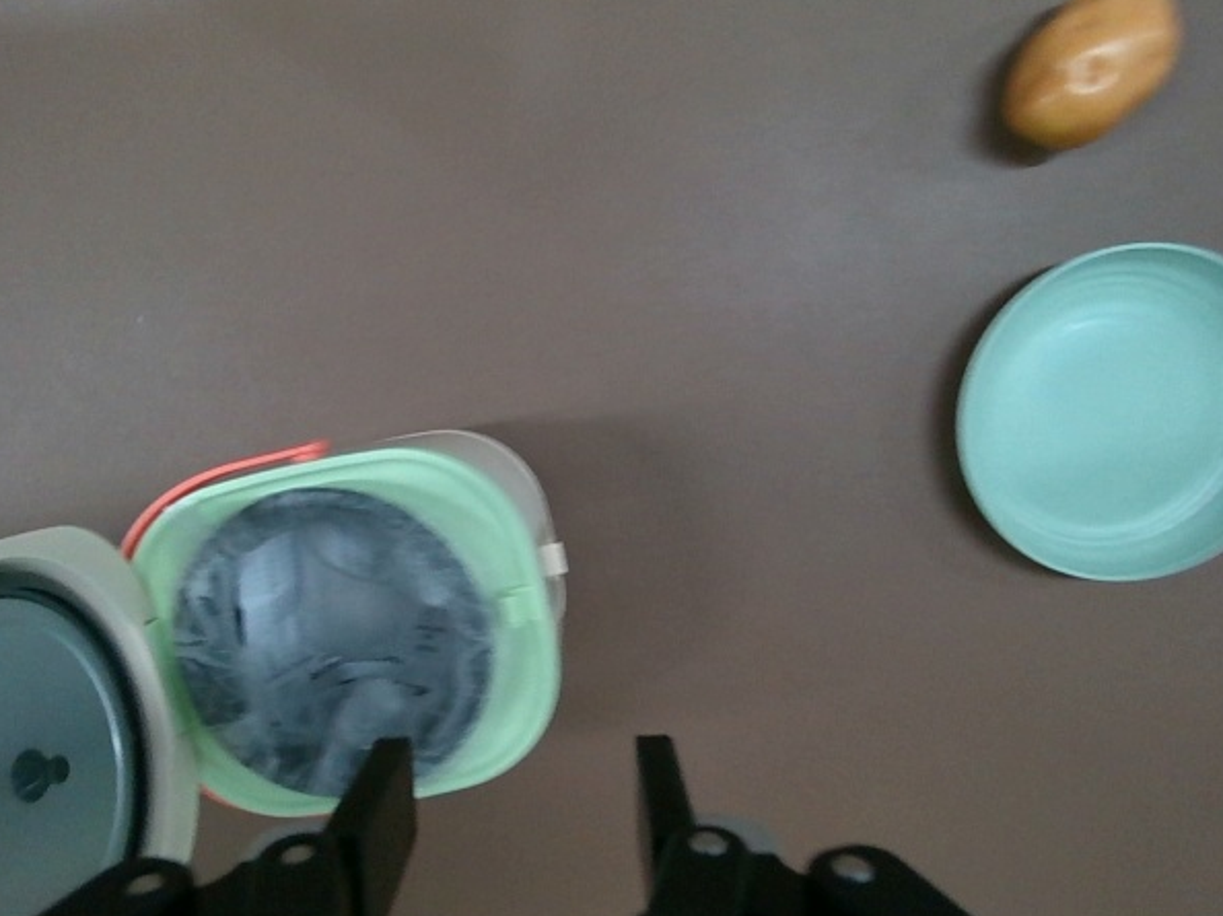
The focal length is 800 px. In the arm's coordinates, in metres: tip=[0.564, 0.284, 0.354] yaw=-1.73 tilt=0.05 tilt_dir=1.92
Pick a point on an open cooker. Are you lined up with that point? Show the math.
Open cooker: pixel (344, 624)
Spot straight below the gripper: (593, 480)
Gap right in the image: about -0.101 m
Gap up in the image: about -0.034 m
Image right, in the arm's axes = (cos(yaw), sin(yaw)) = (cos(-1.73), sin(-1.73)) = (-0.159, -0.987)
Image up, in the arm's axes = (-sin(yaw), cos(yaw)) = (0.987, -0.159)
Move = gap right * image right + gap up * image up = -0.101 * (-0.159, -0.987) + (-0.034) * (0.987, -0.159) = (-0.017, 0.105) m
New position = tip + move = (0.564, 0.284) + (-0.017, 0.105) = (0.547, 0.389) m
Distance to move = sqrt((-0.017)^2 + 0.105^2) = 0.106 m
Lined up (within 0.02 m)? 0.106 >= 0.02, so no
